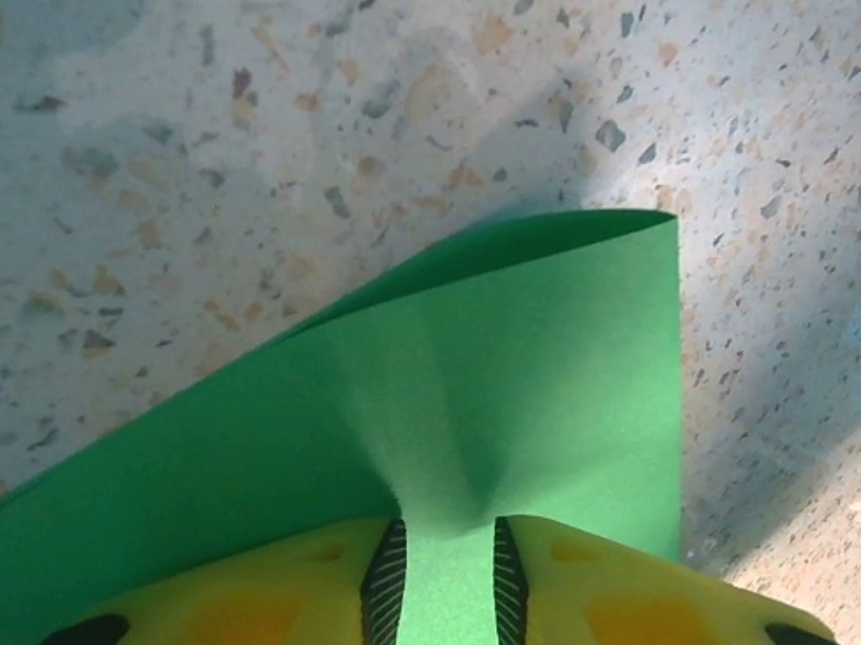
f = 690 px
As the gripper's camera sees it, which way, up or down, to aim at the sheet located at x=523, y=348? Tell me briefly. Up.
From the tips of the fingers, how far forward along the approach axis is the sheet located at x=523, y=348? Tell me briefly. Roughly 6 millimetres.
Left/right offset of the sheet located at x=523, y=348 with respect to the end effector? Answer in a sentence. It's 10 millimetres to the right.
